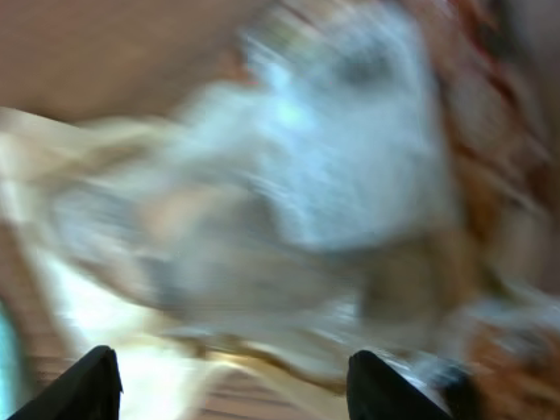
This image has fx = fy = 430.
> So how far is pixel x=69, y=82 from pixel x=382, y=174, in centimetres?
about 13.1 centimetres
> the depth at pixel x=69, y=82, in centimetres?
about 17.1 centimetres
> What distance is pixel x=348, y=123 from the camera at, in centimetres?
about 14.0 centimetres
